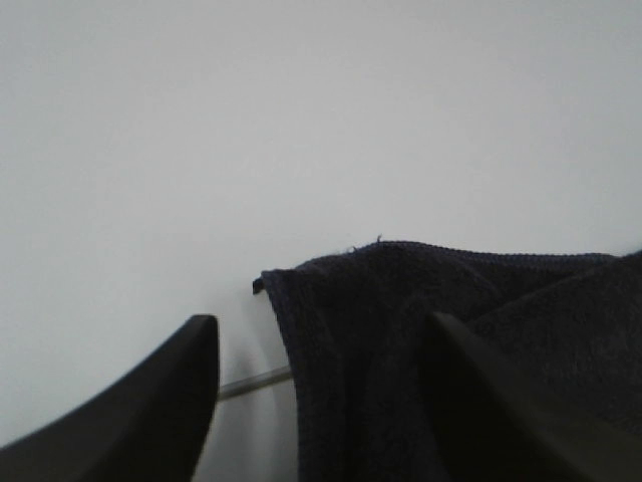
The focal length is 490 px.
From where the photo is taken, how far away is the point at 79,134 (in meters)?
0.24

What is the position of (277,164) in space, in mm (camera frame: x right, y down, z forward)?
(-19, -25, 228)

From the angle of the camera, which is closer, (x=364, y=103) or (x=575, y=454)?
(x=575, y=454)

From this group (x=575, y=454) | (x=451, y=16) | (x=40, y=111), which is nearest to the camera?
(x=575, y=454)

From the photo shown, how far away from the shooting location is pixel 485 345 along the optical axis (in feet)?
0.33

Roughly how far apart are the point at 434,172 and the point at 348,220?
0.164ft

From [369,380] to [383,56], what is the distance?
0.19 m

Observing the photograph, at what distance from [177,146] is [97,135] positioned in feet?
0.13

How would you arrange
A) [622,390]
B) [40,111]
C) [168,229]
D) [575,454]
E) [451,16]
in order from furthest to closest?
1. [451,16]
2. [40,111]
3. [168,229]
4. [622,390]
5. [575,454]

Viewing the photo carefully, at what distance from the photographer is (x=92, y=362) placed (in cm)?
16.3

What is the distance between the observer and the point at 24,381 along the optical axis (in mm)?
159

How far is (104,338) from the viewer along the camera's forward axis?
0.554ft

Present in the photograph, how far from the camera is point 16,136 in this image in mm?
236

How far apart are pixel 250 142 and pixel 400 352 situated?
0.12 metres

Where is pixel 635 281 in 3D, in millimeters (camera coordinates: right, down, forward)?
(121, 24, 191)

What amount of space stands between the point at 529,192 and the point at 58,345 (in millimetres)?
192

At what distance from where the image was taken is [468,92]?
262 mm

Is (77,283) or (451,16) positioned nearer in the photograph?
(77,283)

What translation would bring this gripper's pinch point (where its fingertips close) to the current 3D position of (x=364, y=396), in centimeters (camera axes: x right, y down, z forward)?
(1.5, 2.5, 4.0)

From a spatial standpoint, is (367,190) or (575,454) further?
(367,190)

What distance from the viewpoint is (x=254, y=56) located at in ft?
0.93

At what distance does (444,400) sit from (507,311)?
0.282 ft

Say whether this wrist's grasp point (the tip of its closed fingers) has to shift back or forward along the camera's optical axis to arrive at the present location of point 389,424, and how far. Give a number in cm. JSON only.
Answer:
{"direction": "forward", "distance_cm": 3.3}

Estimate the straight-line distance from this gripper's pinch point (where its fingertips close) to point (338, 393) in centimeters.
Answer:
4.5

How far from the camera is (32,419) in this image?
15.0 centimetres

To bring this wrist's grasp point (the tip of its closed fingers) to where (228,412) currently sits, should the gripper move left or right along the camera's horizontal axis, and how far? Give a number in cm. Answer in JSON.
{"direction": "left", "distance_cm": 2.8}

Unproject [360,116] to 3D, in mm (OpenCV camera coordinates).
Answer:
(21, -52, 251)
